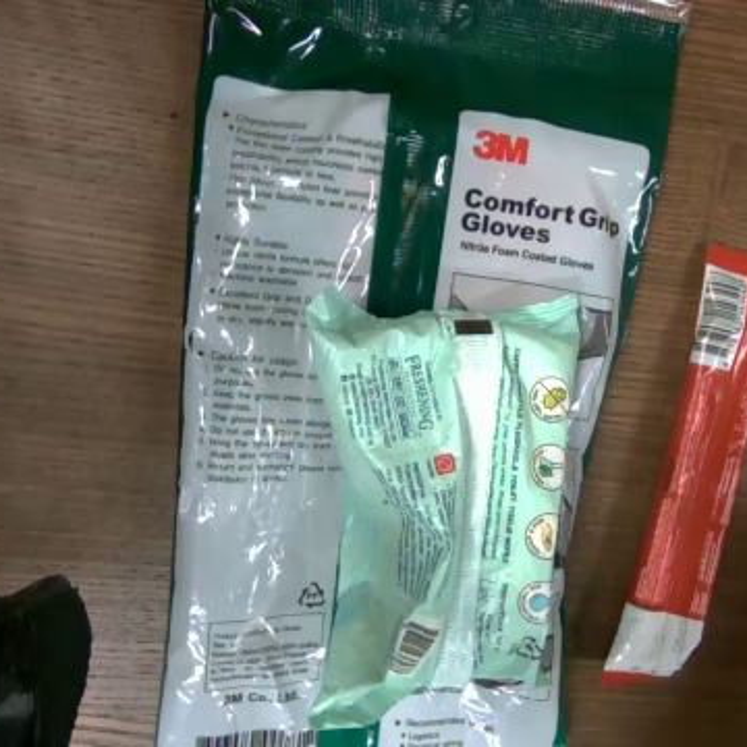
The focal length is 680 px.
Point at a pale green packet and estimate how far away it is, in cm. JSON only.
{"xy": [443, 380], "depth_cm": 18.0}
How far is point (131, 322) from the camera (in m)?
0.21
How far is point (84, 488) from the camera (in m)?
0.21
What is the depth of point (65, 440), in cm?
20.8
